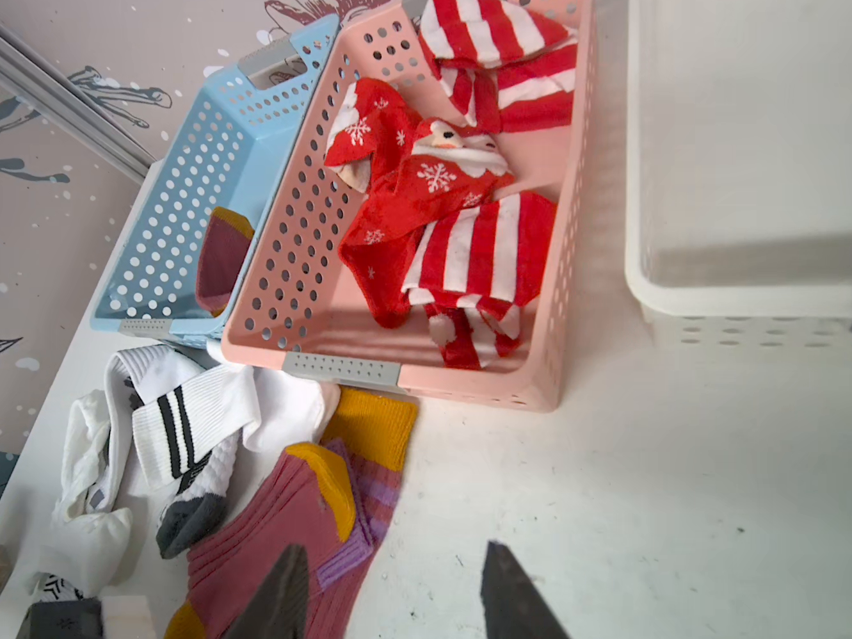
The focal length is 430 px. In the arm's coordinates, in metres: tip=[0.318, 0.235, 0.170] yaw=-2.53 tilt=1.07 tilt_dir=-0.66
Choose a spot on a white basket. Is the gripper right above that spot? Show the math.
White basket: pixel (817, 56)
Where the gripper would land: (545, 580)
Gap right in the image ≈ 0.196 m
Gap up in the image ≈ 0.243 m
Image right, in the arm's axes = (cos(yaw), sin(yaw)) = (cos(-2.53), sin(-2.53)) = (-0.819, -0.574)
Image up, in the arm's axes = (-sin(yaw), cos(yaw)) = (0.574, -0.819)
Move = gap right * image right + gap up * image up = 0.196 * (-0.819, -0.574) + 0.243 * (0.574, -0.819) = (-0.021, -0.312) m
Goal = tip + move = (0.318, 0.235) + (-0.021, -0.312) = (0.297, -0.077) m
Length of the move = sqrt((-0.021)^2 + (-0.312)^2) = 0.313 m
Lined up (within 0.02 m)? 0.313 >= 0.02, so no
